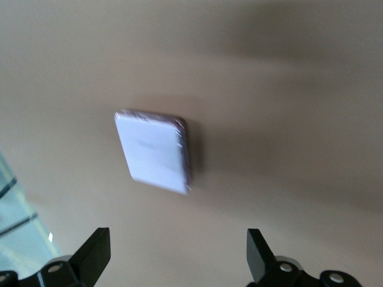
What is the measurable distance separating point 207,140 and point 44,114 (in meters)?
0.229

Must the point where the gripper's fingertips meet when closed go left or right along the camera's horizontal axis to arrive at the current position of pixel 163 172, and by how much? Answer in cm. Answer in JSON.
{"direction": "left", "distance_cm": 2.2}

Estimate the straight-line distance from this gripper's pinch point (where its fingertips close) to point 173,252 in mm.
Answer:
231

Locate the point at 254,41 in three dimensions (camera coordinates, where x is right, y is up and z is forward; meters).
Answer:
(0.042, 0.073, 0.161)

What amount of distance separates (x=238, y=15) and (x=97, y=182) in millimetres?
294

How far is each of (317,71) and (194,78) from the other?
91 millimetres

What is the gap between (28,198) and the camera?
494 millimetres

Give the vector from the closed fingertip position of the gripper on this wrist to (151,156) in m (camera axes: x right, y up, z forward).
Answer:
(-0.034, 0.051, 0.082)

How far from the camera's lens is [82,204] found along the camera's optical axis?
0.405 m

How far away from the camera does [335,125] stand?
0.169 m

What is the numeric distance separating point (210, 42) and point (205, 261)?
0.306 m

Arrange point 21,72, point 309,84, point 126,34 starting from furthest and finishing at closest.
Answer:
point 21,72, point 126,34, point 309,84

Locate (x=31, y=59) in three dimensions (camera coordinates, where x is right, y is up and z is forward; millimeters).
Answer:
(-182, 98, 258)

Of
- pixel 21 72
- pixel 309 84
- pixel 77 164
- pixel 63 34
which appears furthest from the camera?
pixel 77 164

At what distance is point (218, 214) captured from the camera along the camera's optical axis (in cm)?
27.5

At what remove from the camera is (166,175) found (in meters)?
0.254

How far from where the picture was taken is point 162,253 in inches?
15.19

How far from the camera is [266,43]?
15.9 centimetres

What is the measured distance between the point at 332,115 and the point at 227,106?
0.078m

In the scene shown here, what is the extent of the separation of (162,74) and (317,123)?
132 mm

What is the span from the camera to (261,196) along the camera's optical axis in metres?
0.234

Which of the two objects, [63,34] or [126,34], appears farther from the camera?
[63,34]

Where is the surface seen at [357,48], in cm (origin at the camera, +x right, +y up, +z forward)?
(10.0, 6.0, 14.0)

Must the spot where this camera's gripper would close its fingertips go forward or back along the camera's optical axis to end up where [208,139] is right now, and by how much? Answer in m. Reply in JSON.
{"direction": "forward", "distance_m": 0.059}

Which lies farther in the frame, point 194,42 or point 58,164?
point 58,164

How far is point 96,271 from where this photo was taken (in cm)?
12.9

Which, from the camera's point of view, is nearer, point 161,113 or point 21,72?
point 161,113
